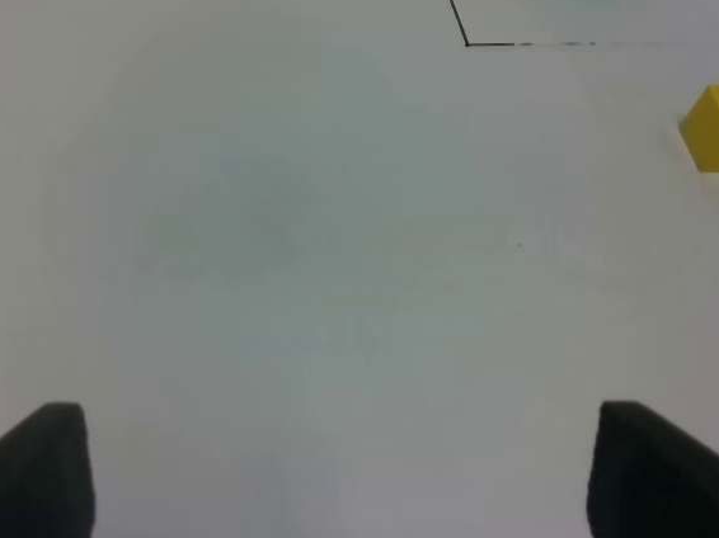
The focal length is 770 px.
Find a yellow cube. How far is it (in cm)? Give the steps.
Position in the image: (710, 126)
Edge pixels: (703, 93), (703, 171)
Apparent size = 171 − 93 = 78 px
Actual size ≈ 4.9 cm
Depth = focal length × actual size / apparent size = 770 × 4.9 / 78 = 48.4 cm
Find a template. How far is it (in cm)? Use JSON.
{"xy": [517, 9], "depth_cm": 55.5}
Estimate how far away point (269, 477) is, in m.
0.339
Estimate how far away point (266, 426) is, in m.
0.353
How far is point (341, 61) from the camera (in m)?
0.507
